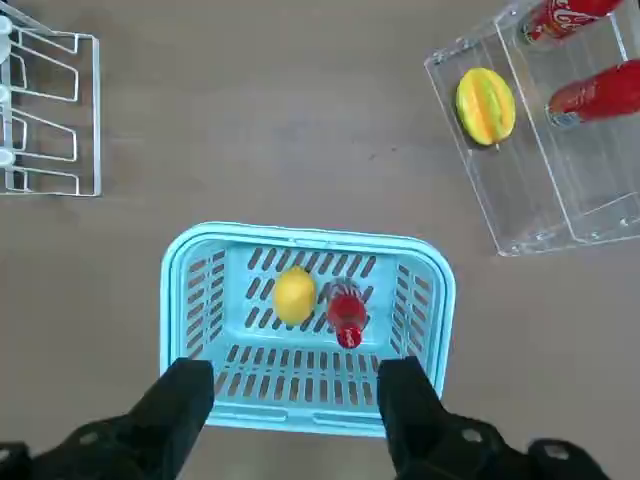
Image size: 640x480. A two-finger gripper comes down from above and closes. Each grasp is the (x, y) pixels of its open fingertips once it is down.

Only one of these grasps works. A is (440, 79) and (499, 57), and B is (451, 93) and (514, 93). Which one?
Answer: B

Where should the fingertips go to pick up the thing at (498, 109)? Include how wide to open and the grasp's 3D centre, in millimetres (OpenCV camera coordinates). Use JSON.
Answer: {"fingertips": [[454, 121], [514, 91]], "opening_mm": 90, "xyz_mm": [221, -189, 527]}

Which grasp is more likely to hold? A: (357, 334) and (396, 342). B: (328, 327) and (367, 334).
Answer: B

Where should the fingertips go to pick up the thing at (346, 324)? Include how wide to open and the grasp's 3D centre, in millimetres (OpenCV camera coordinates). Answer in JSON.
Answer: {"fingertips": [[319, 312], [380, 334]], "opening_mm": 76, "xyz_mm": [31, 91, 446]}

